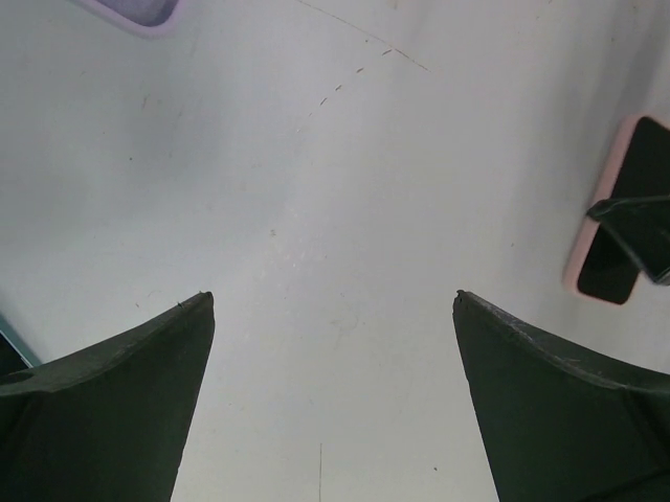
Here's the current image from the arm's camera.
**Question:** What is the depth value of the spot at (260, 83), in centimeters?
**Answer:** approximately 19 cm

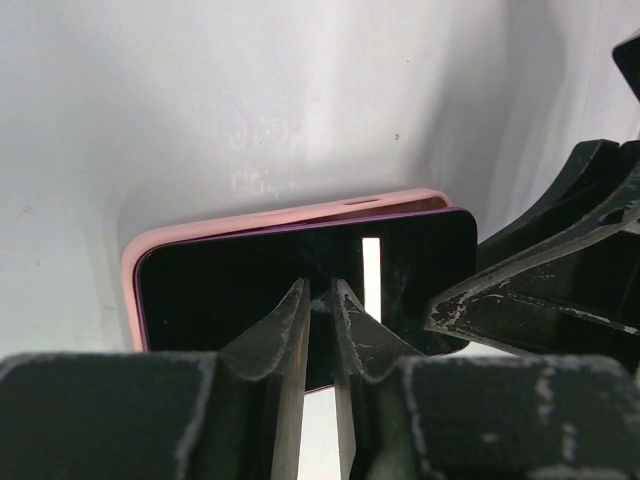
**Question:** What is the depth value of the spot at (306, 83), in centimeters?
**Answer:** approximately 15 cm

